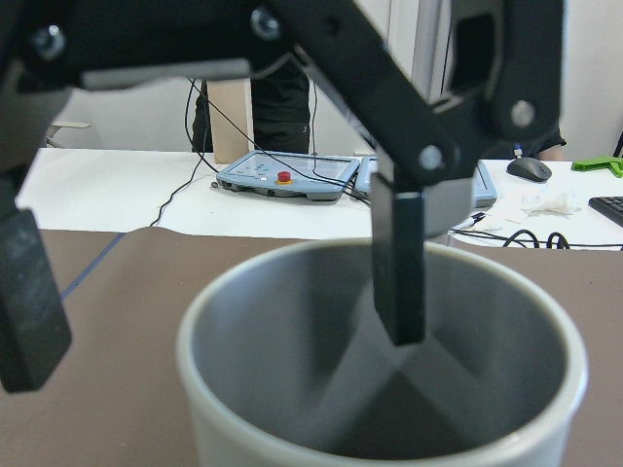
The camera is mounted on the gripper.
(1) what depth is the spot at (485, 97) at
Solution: 11.0 cm
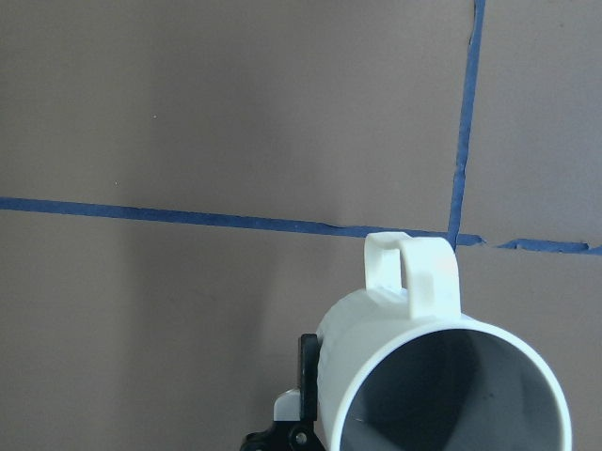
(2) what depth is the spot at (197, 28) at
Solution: 32.5 cm
